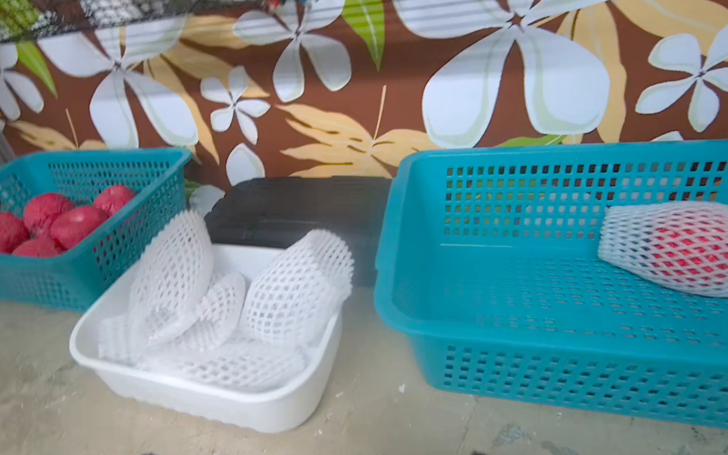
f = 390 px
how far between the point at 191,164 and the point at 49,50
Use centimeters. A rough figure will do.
25 centimeters
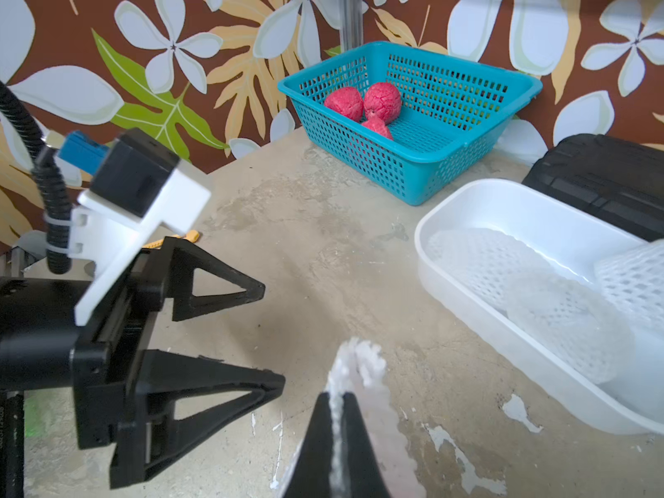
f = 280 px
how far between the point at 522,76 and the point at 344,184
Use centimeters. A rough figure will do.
30 centimeters
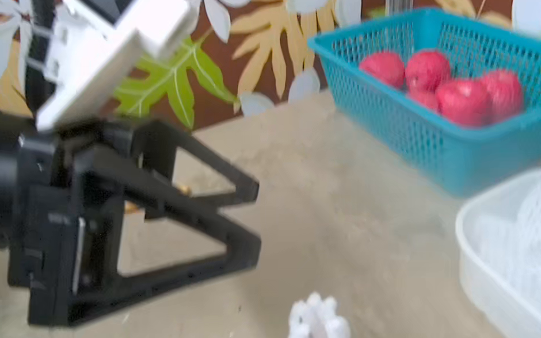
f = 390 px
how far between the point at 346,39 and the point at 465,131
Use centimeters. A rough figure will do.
32 centimeters
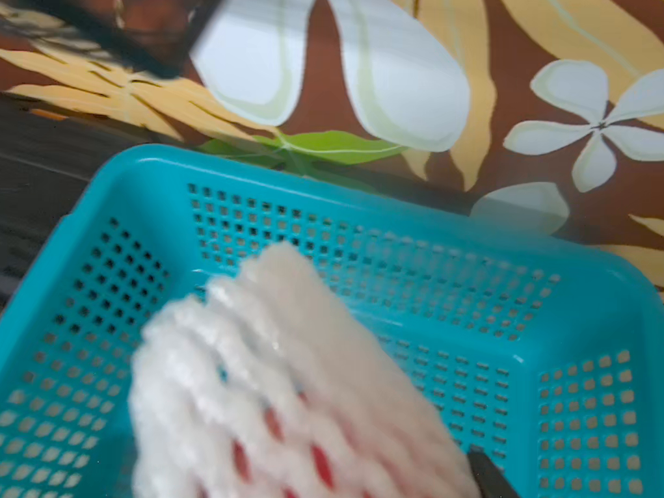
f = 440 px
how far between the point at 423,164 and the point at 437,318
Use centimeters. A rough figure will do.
11 centimeters
